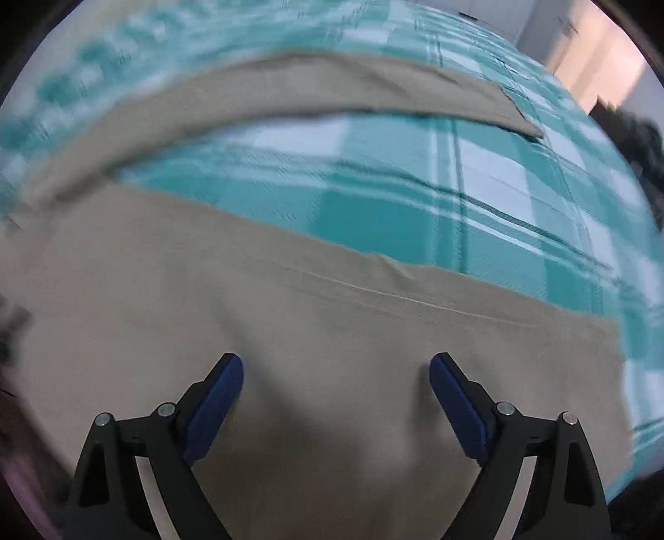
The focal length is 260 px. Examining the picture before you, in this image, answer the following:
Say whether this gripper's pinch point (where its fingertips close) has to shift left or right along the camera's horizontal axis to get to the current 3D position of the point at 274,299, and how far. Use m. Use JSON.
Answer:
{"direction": "left", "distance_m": 0.032}

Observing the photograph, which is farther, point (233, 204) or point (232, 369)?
point (233, 204)

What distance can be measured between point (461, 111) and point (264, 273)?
0.852 ft

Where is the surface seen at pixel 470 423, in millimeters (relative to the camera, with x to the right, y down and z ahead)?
(46, 47, 68)

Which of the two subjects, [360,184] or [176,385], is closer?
[176,385]

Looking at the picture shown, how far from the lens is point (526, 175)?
178 mm

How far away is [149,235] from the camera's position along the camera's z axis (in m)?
0.134

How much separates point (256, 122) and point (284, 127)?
2.9 centimetres

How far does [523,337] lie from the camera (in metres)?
0.121

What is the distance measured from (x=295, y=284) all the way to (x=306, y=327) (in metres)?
0.023

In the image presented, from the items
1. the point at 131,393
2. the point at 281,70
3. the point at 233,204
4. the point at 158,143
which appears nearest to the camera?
the point at 131,393

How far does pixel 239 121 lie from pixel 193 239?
128mm

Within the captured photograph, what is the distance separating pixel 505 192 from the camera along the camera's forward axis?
16.5 cm

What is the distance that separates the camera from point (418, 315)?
0.124 meters

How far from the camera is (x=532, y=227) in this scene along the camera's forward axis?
156 mm

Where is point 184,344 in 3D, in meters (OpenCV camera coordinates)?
(-0.078, 0.031, 0.112)

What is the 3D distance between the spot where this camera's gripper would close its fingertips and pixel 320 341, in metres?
0.017

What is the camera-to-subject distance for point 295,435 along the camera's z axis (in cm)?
10.2

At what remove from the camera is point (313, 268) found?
0.134 meters

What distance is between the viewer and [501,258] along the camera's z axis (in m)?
0.143

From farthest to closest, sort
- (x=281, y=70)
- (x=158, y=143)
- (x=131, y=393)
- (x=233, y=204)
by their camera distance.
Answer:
(x=281, y=70) > (x=158, y=143) > (x=233, y=204) > (x=131, y=393)

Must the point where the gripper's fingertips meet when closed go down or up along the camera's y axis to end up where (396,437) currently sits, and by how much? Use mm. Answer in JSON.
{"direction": "down", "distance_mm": 36}

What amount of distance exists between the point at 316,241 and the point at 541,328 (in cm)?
15.5

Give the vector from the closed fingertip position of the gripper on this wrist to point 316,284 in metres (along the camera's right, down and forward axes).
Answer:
(-0.011, -0.037, 0.001)

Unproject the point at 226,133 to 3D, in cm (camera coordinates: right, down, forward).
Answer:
(-9.4, -13.1, 17.6)

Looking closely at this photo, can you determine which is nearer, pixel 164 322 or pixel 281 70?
pixel 164 322

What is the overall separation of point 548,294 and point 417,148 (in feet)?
0.490
